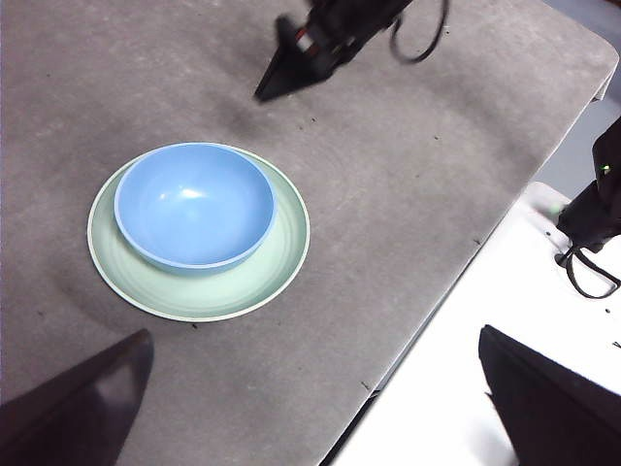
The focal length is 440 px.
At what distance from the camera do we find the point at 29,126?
18.20 inches

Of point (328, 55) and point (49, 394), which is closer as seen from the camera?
point (49, 394)

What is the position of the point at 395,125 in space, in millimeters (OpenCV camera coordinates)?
(103, -142, 582)

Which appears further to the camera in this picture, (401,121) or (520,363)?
(401,121)

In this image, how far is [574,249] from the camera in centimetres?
52.0

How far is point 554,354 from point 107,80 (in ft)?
1.892

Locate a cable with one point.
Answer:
[571,273]

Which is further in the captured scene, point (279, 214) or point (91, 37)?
point (91, 37)

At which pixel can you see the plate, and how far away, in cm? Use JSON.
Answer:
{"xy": [262, 282], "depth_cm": 41.6}

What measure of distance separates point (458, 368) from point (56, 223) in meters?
0.399

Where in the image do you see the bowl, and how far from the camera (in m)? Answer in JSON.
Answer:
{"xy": [193, 204], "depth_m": 0.439}

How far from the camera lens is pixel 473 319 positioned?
448 millimetres

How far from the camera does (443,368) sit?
1.357 ft

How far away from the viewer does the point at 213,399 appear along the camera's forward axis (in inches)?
14.07

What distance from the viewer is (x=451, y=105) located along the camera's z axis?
0.632 meters

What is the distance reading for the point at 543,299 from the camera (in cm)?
47.9

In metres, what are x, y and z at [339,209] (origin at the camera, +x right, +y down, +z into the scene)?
(0.024, -0.027, 0.488)

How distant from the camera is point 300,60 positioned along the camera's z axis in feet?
1.376

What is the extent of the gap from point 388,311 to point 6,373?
324 millimetres

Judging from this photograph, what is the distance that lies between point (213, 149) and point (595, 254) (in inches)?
17.95
